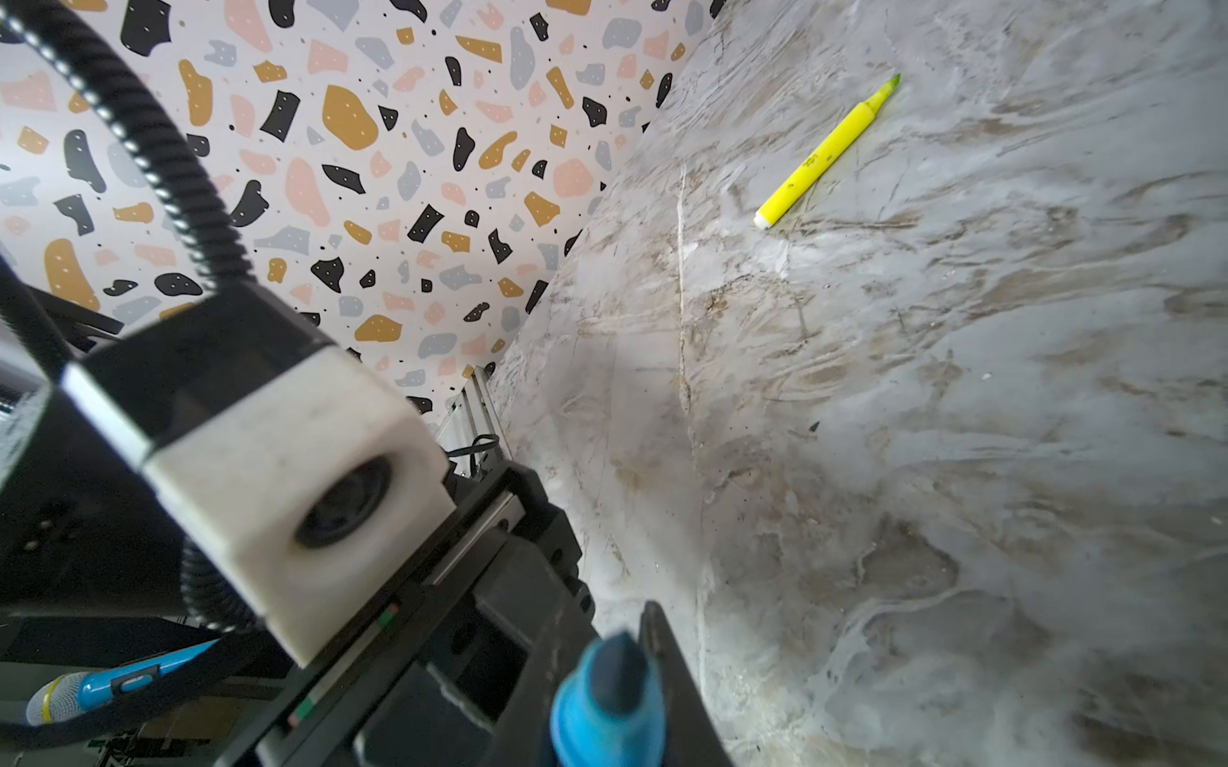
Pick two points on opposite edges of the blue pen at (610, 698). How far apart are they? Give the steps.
Real size ~ 1.7 cm
Edge pixels: (554, 698), (664, 698)
Size in pixels = 664 - 554 = 110 px
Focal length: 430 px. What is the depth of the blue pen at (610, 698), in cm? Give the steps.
Distance from the camera = focal length * real size / size in pixels = 430 * 1.7 / 110 = 6.6 cm
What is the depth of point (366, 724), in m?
0.095
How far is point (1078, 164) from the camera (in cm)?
20.3
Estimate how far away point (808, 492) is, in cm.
23.3
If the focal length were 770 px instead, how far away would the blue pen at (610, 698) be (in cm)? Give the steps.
Distance from the camera = focal length * real size / size in pixels = 770 * 1.7 / 110 = 11.9 cm
